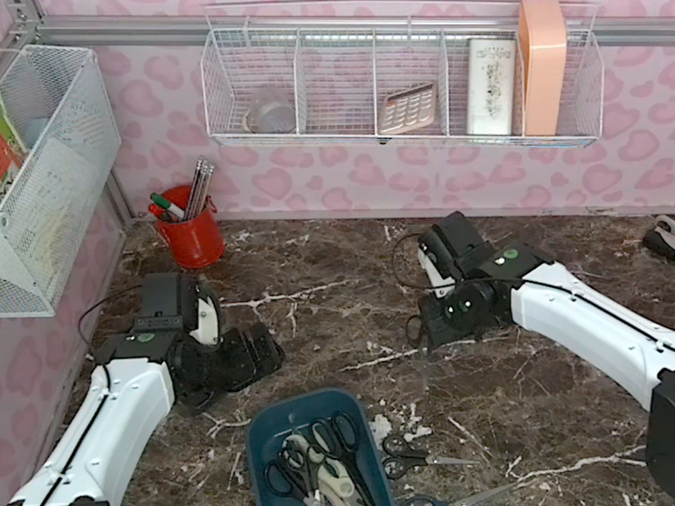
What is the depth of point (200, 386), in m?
0.749
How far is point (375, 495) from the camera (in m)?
0.888
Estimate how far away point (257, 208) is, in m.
1.265
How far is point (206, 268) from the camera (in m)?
1.176
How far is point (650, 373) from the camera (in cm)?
54.9
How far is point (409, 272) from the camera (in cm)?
115.1
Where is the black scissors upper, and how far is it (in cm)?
(337, 435), 92.9 cm
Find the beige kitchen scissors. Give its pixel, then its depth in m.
(327, 468), 0.900 m
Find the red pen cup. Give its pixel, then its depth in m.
(194, 240), 1.161 m
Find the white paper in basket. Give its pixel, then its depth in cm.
(49, 191), 87.4 cm
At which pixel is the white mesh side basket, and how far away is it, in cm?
(18, 256), 73.4 cm
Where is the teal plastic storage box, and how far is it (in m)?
(274, 415), 0.914 m
